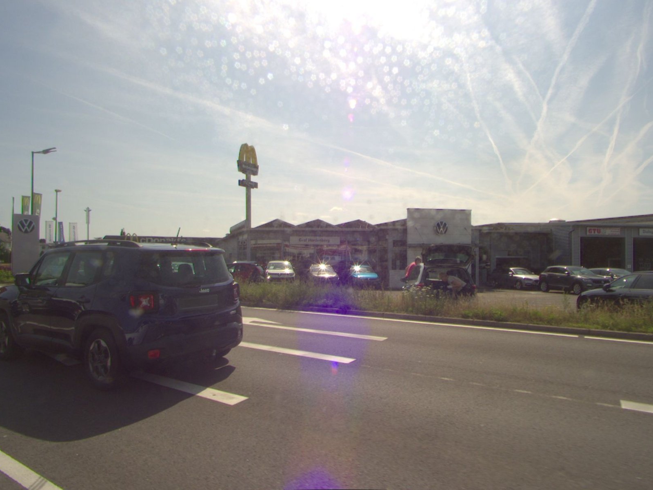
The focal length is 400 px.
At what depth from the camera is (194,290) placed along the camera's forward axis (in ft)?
14.8

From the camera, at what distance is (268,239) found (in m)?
28.3

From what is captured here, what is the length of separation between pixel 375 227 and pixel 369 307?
20458mm

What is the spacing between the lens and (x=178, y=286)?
14.4 ft

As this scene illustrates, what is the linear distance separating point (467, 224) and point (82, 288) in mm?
24999

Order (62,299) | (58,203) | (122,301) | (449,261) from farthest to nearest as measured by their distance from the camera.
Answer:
1. (58,203)
2. (449,261)
3. (62,299)
4. (122,301)

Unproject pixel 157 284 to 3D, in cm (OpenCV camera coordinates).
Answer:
(-179, 40, 429)

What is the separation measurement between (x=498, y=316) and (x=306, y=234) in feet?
70.2

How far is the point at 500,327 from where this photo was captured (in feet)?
25.4

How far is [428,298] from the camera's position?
9.54 meters

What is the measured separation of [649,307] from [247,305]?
7.09 metres

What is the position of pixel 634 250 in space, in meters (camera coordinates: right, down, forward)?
(22.28, 0.40, 28.42)

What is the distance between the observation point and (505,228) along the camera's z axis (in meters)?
32.1

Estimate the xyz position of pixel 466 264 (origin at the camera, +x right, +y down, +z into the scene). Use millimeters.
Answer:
(3777, 511, 10685)

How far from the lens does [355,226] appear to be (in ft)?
101

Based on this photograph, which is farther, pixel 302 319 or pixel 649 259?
pixel 649 259

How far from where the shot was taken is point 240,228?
32.7 meters

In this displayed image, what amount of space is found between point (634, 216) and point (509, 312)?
56.4m

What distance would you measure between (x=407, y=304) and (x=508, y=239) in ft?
80.7

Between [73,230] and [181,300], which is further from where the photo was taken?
[73,230]

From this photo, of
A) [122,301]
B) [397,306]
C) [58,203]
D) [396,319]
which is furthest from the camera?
[58,203]

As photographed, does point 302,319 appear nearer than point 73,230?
Yes

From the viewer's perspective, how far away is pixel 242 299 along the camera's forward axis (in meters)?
5.09
